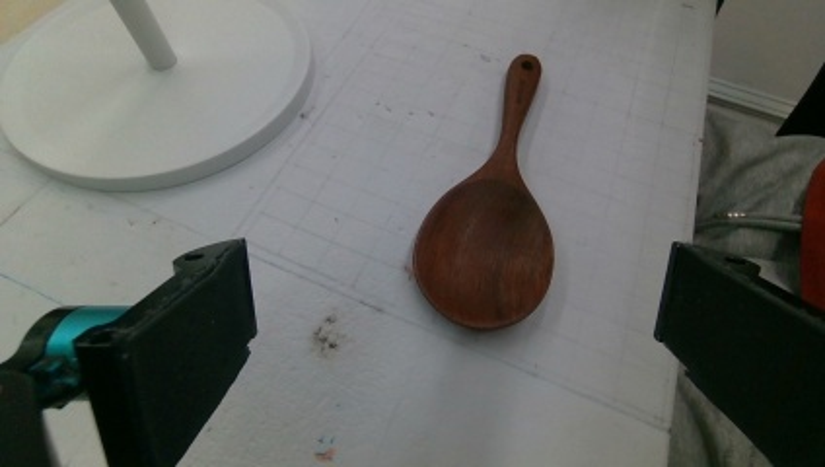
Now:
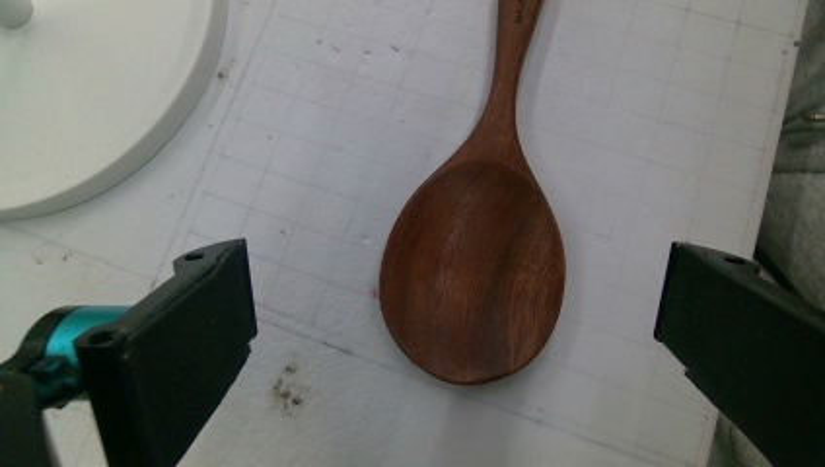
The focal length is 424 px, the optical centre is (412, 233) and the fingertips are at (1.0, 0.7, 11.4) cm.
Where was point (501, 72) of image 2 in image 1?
[506, 129]
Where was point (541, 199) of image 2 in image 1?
[535, 207]
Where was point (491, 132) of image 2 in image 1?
[500, 162]
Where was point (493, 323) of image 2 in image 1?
[499, 291]
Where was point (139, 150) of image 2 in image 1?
[234, 153]
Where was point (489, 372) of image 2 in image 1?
[496, 321]
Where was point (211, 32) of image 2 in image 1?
[303, 88]
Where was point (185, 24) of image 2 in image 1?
[285, 81]
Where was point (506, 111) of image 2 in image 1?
[510, 151]
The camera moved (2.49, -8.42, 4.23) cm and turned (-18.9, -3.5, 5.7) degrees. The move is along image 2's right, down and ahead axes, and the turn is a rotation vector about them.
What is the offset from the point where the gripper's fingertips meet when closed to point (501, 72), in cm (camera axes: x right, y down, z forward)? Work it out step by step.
In image 1: (506, 129)
Lens distortion: small
Corrected for the turn = (506, 129) rotated by (18.9, 3.5, -5.7) degrees = (531, -55)
Parallax in y = -55 - 72 = -127 px
Pixels from centre = -55 - 233 = -288 px
Depth = (focal length * move down - pixels from centre * move ahead) / parallax = (424 * (-8.42) - (-288) * 4.23) / (-127) = (-3570.08 - (-1218.24)) / (-127) = -2351.84 / (-127) = 18.5 cm
Right of the camera = (x - centre x) * depth / focal length = (501 - 412) * 18.5 / 424 = 3.9 cm
Down from the camera = (y - centre y) * depth / focal length = (72 - 233) * 18.5 / 424 = -7.0 cm
From the fingertips = (right, down, depth) - fingertips = (3.9, -7.0, 18.5) - (1.0, 0.7, 11.4) = (2.9, -7.7, 7.1) cm
Between the fingers? no
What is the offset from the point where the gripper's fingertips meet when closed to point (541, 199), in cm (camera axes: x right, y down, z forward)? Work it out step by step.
In image 1: (535, 207)
Lens distortion: small
Corrected for the turn = (535, 207) rotated by (18.9, 3.5, -5.7) degrees = (565, 41)
Parallax in y = 41 - 199 = -158 px
Pixels from centre = 41 - 233 = -192 px
Depth = (focal length * move down - pixels from centre * move ahead) / parallax = (424 * (-8.42) - (-192) * 4.23) / (-158) = (-3570.08 - (-812.16)) / (-158) = -2757.92 / (-158) = 17.5 cm
Right of the camera = (x - centre x) * depth / focal length = (541 - 412) * 17.5 / 424 = 5.3 cm
Down from the camera = (y - centre y) * depth / focal length = (199 - 233) * 17.5 / 424 = -1.4 cm
From the fingertips = (right, down, depth) - fingertips = (5.3, -1.4, 17.5) - (1.0, 0.7, 11.4) = (4.3, -2.1, 6.1) cm
Between the fingers? no
